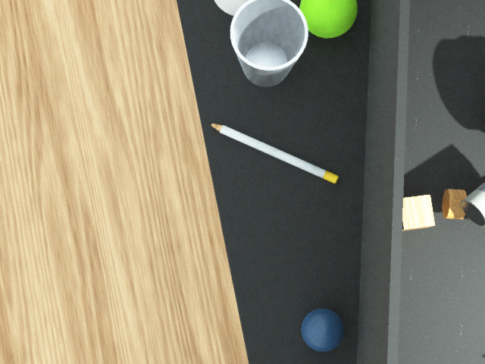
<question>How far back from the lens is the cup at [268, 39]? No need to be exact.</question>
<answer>84 cm</answer>
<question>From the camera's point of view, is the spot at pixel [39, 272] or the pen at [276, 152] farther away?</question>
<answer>the spot at pixel [39, 272]</answer>
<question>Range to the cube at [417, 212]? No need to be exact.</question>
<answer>79 cm</answer>
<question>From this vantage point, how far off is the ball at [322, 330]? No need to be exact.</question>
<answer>77 cm</answer>
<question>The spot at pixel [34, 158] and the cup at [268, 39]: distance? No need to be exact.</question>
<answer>99 cm</answer>
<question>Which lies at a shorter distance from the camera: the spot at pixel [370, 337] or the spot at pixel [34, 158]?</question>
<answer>the spot at pixel [370, 337]</answer>
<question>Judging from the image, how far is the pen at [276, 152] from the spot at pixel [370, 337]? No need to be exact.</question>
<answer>22 cm</answer>
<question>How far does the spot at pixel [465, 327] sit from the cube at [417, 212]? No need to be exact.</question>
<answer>13 cm</answer>
